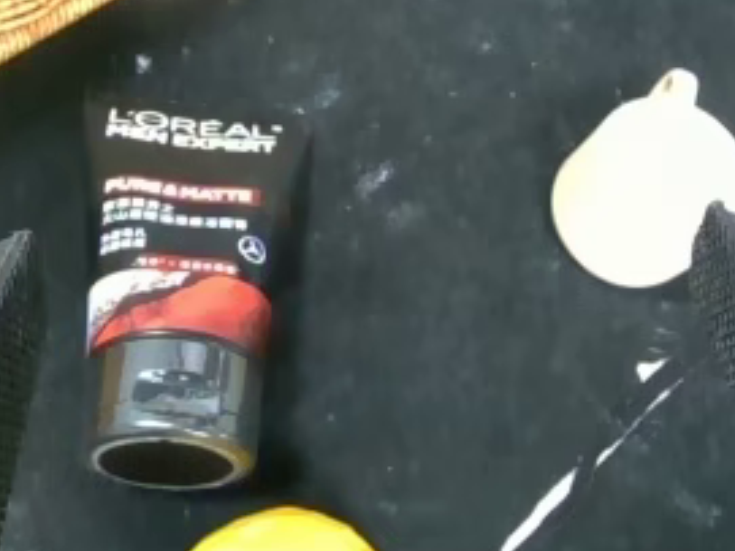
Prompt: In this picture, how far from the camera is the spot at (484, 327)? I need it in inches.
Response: About 11.7 in.

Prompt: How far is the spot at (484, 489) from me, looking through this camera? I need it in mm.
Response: About 280 mm.

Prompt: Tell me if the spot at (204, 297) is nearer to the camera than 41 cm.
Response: Yep.

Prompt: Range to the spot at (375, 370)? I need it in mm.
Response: About 284 mm.

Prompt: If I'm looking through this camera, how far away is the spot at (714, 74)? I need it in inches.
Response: About 13.9 in.

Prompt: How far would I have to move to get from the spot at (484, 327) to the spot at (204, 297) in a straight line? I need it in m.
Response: About 0.104 m.

